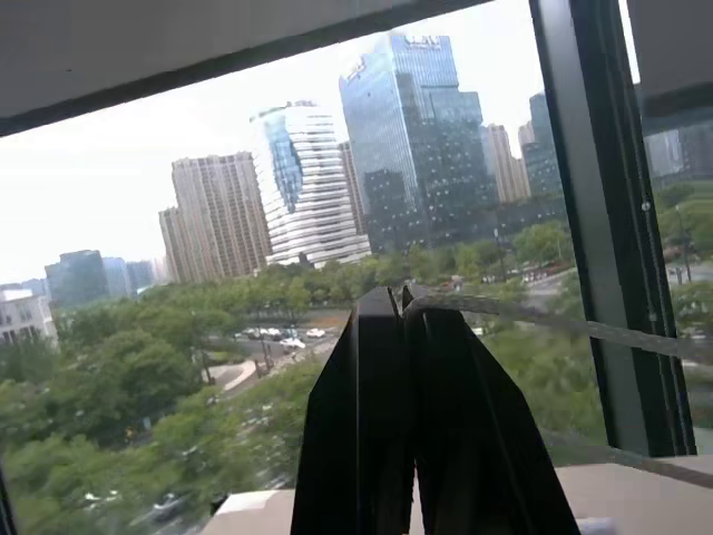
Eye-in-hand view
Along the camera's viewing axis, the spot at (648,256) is 90.0 cm out.
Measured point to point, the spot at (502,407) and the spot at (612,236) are 101.0 cm apart.
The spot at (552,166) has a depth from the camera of 106.3 cm.
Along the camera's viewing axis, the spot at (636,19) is 89.4 cm out.
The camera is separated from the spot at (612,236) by 92.7 cm.
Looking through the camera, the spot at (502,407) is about 6.4 cm away.
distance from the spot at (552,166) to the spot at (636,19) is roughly 32.9 cm
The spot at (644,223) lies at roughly 90.2 cm from the camera.
